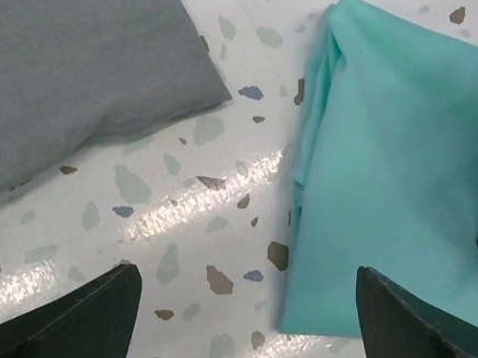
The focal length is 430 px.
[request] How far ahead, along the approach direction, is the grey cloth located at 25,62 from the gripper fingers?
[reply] Around 12.0 centimeters
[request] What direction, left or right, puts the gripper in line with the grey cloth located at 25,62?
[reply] Left
